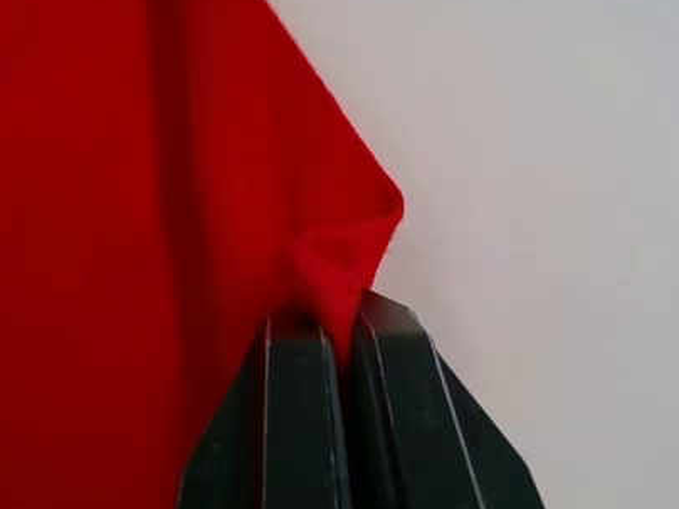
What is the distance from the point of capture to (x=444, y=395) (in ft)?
0.219

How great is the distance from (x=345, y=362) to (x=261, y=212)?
0.162 ft

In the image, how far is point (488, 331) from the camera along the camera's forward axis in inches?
5.23

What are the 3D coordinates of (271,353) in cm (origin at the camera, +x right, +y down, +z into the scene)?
(-0.7, 1.1, 7.0)

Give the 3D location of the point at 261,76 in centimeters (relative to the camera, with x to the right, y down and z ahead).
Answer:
(-1.7, -3.9, 14.3)

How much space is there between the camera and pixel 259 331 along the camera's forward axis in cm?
7.5

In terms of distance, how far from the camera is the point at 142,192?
0.131 m

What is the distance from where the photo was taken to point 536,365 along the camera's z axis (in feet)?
0.437

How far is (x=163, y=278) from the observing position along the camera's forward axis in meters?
0.117

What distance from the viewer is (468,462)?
0.202ft

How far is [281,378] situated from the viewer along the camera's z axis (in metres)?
0.067

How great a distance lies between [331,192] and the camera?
4.69 inches

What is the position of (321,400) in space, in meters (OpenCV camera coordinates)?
(-0.002, 0.014, 0.065)
